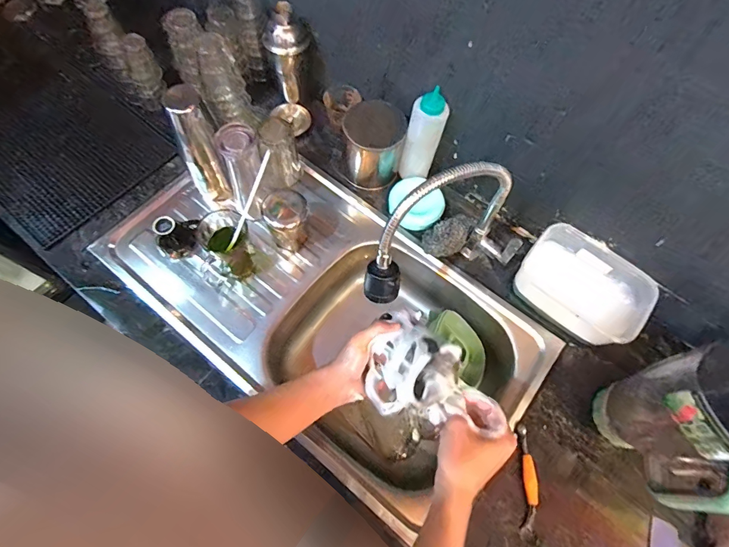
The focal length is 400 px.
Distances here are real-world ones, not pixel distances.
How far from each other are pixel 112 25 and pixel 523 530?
1052 millimetres

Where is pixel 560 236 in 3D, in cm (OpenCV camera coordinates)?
(35.0, -6.6, 71.1)

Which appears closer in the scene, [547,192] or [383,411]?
[383,411]

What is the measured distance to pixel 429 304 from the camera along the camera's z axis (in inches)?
31.79

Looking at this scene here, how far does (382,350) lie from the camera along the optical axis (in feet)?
1.696

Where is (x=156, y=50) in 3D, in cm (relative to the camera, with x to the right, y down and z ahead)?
(-56.7, -60.7, 108.3)

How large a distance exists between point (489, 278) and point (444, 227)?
129 mm

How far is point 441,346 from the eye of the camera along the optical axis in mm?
483

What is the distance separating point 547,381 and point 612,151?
1.200 feet

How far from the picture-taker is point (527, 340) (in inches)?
26.66

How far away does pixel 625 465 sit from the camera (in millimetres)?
603

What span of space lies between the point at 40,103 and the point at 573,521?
52.57 inches

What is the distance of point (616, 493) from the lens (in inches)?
23.08

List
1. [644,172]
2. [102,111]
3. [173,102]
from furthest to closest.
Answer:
[102,111], [173,102], [644,172]

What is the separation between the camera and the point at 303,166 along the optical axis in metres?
0.810

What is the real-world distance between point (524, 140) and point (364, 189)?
314mm

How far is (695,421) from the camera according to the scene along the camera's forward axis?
1.429 feet

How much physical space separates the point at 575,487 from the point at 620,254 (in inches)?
14.48

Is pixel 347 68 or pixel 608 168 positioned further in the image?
pixel 347 68

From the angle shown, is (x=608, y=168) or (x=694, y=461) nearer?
(x=694, y=461)

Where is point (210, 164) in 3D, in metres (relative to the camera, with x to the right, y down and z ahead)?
(-0.269, -0.191, 0.694)

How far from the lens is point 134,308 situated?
0.662 metres

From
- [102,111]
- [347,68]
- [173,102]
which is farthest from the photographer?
[102,111]
